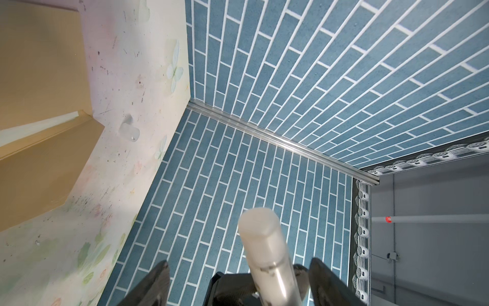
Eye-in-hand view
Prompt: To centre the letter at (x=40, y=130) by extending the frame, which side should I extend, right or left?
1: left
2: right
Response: 1

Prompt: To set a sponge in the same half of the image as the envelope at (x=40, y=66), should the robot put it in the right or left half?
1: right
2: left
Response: 2

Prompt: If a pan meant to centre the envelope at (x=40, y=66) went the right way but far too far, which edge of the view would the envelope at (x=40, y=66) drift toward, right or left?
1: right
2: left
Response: 1

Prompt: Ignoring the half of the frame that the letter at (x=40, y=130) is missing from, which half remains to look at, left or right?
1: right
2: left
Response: 2

